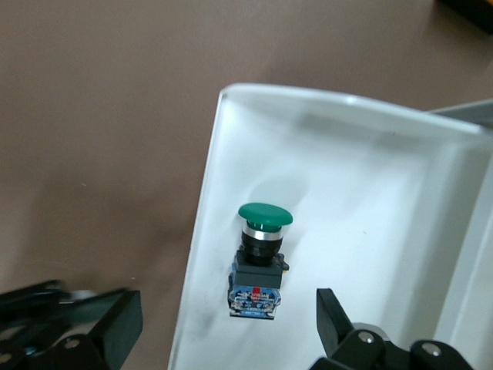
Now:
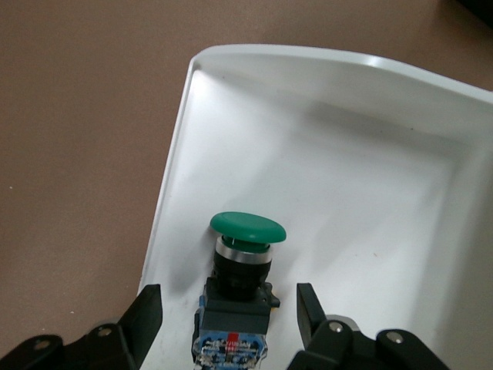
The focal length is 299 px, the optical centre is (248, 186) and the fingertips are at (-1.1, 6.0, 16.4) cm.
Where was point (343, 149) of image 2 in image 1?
[339, 152]
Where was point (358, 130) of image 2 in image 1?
[351, 137]
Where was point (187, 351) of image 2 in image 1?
[224, 301]
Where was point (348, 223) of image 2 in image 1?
[344, 208]
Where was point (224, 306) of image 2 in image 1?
[250, 269]
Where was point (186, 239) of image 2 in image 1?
[221, 222]
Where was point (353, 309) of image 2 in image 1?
[348, 274]
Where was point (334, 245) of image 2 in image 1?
[333, 225]
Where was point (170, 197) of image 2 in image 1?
[209, 193]
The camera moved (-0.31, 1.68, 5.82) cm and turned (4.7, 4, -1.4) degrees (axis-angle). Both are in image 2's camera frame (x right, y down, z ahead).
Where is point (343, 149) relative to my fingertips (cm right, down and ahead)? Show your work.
In image 1: (339, 152)
Lens distortion: small
Without the rotation = (339, 152) rotated by (-4.7, -4, 1.4) degrees = (317, 179)
Parallax in y = 179 - 149 = 30 px
Pixels from centre = 179 - 186 = -7 px
Depth = (focal length × move down - pixels from centre × move ahead) / parallax = (299 × 1.68 - (-7) × 5.82) / 30 = (502.32 - (-40.74)) / 30 = 543.06 / 30 = 18.1 cm
Right of the camera = (x - centre x) × depth / focal length = (343 - 248) × 18.1 / 299 = 5.8 cm
Down from the camera = (y - centre y) × depth / focal length = (149 - 186) × 18.1 / 299 = -2.2 cm
From the fingertips = (right, down, depth) - fingertips = (5.8, -2.2, 18.1) - (-1.1, 6.0, 16.4) = (6.9, -8.2, 1.7) cm
Would closing now pinch that exact spot? no
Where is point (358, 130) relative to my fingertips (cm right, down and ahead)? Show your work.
In image 1: (351, 137)
Lens distortion: small
Without the rotation = (351, 137) rotated by (-4.7, -4, 1.4) degrees = (328, 165)
Parallax in y = 165 - 130 = 35 px
Pixels from centre = 165 - 186 = -21 px
Depth = (focal length × move down - pixels from centre × move ahead) / parallax = (299 × 1.68 - (-21) × 5.82) / 35 = (502.32 - (-122.22)) / 35 = 624.54 / 35 = 17.8 cm
Right of the camera = (x - centre x) × depth / focal length = (358 - 248) × 17.8 / 299 = 6.5 cm
Down from the camera = (y - centre y) × depth / focal length = (130 - 186) × 17.8 / 299 = -3.3 cm
From the fingertips = (right, down, depth) - fingertips = (6.5, -3.3, 17.8) - (-1.1, 6.0, 16.4) = (7.6, -9.3, 1.4) cm
Would closing now pinch that exact spot? no
